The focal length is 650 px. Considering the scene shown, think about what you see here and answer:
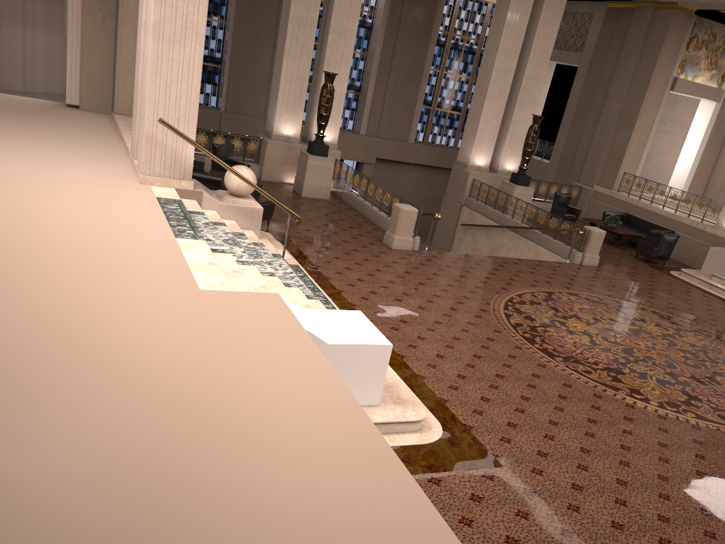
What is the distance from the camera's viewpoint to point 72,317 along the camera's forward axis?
503 cm

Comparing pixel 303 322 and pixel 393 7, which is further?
pixel 393 7

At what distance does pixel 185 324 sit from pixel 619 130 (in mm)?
18396

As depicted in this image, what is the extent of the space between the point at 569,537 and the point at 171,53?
772 cm

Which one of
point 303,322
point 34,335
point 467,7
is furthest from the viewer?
point 467,7

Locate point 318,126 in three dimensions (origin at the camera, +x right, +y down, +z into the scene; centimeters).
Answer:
(-101, -334, 1561)

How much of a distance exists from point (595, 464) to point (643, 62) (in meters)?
16.8

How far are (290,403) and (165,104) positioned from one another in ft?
20.5

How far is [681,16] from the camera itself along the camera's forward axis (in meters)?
19.2

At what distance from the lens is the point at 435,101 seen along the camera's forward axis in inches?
1027

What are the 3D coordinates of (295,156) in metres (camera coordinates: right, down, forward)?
(-1.66, -2.85, 16.71)

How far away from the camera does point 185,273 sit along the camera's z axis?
643 cm

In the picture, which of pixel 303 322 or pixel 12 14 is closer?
pixel 303 322

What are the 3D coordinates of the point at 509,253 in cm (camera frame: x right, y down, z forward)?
(378, -47, 1694)

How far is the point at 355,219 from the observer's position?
1460 cm

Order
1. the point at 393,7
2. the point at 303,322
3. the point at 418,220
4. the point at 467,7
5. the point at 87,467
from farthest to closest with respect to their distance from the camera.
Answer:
the point at 467,7 > the point at 393,7 > the point at 418,220 > the point at 303,322 > the point at 87,467

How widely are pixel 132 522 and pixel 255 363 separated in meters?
1.95

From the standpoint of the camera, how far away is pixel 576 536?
5.18 metres

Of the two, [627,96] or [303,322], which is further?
[627,96]

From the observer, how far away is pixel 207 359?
15.7ft

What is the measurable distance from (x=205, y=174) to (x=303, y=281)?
4.58 metres

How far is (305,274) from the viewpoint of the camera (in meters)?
9.75

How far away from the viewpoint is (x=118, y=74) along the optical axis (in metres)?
14.2
